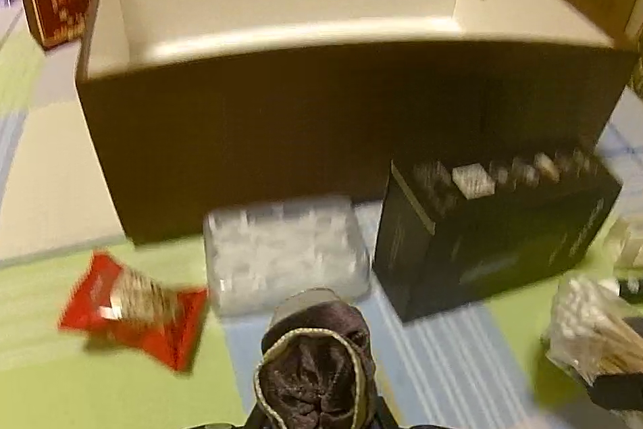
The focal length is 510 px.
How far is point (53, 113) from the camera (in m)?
0.362
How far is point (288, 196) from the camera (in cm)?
29.2
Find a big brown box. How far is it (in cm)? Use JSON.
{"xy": [349, 122], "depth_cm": 25.7}
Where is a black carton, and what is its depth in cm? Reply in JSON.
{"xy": [492, 242], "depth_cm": 23.2}
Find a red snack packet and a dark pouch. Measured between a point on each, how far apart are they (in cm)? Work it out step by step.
Red snack packet: at (140, 313), depth ≈ 23.5 cm
Dark pouch: at (315, 393), depth ≈ 12.0 cm
Offset in the image plane ≈ 8.8 cm
Depth offset = 23.5 - 12.0 = 11.5 cm
Distance = √(offset in the image plane² + depth offset²) = √(8.8² + 11.5²) = 14.5 cm
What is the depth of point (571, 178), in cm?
23.5
